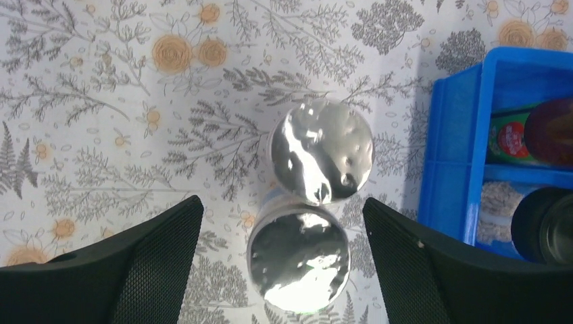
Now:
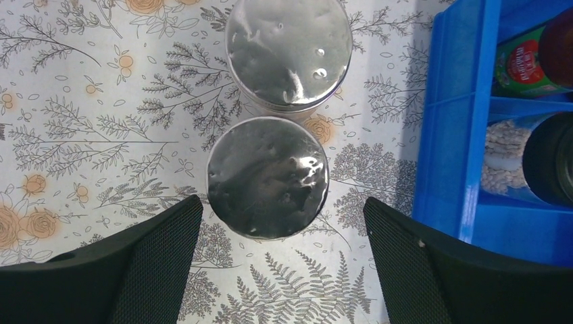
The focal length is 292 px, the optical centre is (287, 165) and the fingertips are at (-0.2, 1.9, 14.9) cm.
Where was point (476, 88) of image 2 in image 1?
[473, 154]
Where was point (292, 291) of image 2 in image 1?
out of view
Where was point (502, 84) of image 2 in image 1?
[494, 152]
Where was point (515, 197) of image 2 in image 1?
[504, 248]
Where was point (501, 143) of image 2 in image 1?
[494, 201]
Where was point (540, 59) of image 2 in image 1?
[525, 140]
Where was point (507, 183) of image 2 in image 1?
[496, 237]
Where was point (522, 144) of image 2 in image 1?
[513, 205]
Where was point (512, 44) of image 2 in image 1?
[502, 120]
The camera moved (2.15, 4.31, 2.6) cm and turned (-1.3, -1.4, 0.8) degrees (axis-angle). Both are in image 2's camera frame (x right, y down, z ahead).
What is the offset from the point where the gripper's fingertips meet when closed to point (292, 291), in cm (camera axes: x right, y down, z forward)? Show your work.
In image 1: out of view, so can't triangulate
Depth ≈ 28.7 cm
Right of the camera = (x - centre x) * depth / focal length = (292 - 287) * 28.7 / 292 = 0.5 cm
Down from the camera = (y - centre y) * depth / focal length = (291 - 165) * 28.7 / 292 = 12.4 cm
Offset = (right, down, depth) - fingertips = (0.5, 12.4, 28.7) - (-0.2, 1.9, 14.9) = (0.7, 10.5, 13.8) cm
Between the fingers? no
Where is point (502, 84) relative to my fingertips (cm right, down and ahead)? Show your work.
In image 1: (494, 152)
Lens distortion: small
With the camera's turn undone = (494, 152) rotated by (1.3, 1.4, -0.8) degrees = (505, 142)
Parallax in y = 142 - 84 = 58 px
Pixels from centre = 142 - 165 = -23 px
Depth = (focal length * move down - pixels from centre * move ahead) / parallax = (292 * 4.31 - (-23) * 2.6) / 58 = (1258.52 - (-59.8)) / 58 = 1318.32 / 58 = 22.7 cm
Right of the camera ≈ 16.9 cm
Down from the camera ≈ -6.4 cm
Offset = (right, down, depth) - fingertips = (16.9, -6.4, 22.7) - (-0.2, 1.9, 14.9) = (17.1, -8.3, 7.8) cm
Between the fingers? no
